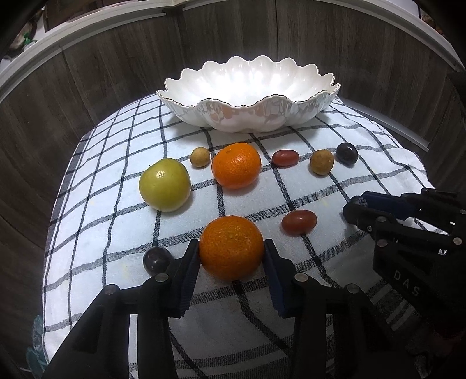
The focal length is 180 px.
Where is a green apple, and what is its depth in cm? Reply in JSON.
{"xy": [164, 188], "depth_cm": 14.0}
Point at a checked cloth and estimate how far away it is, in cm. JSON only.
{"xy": [111, 210], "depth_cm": 17.4}
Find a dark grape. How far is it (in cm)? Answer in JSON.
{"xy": [157, 259], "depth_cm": 11.6}
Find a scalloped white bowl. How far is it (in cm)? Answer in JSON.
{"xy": [247, 117], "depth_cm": 17.3}
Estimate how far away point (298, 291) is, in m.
0.067
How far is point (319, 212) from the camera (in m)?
0.147
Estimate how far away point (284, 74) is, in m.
0.294
